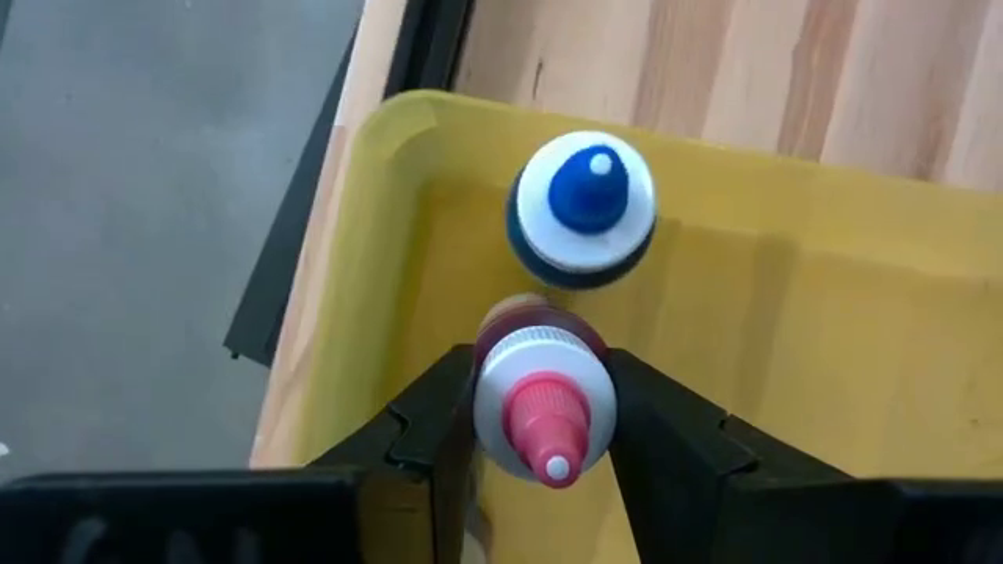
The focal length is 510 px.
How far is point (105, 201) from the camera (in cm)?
109.9
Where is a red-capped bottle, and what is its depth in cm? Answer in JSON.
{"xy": [546, 411], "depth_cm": 8.1}
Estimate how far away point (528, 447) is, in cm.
7.9
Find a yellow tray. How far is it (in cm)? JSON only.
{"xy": [815, 314], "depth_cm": 18.6}
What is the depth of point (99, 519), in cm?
3.5
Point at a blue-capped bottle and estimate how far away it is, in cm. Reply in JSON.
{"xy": [585, 210], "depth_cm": 9.1}
